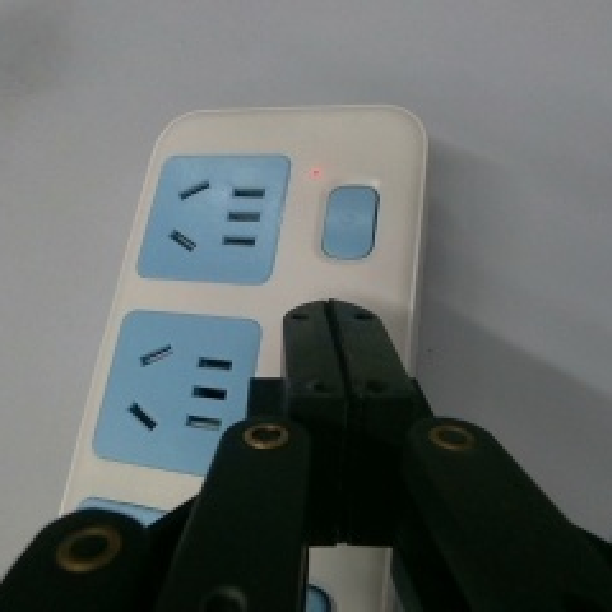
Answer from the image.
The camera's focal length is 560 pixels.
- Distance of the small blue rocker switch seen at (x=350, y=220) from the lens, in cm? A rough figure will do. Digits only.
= 12
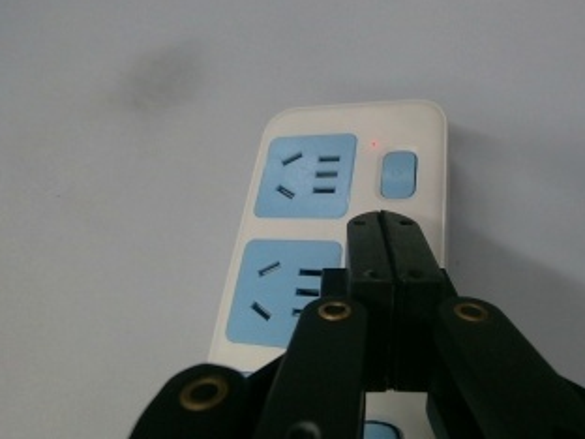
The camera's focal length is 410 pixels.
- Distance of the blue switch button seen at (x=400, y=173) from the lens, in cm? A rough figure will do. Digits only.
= 14
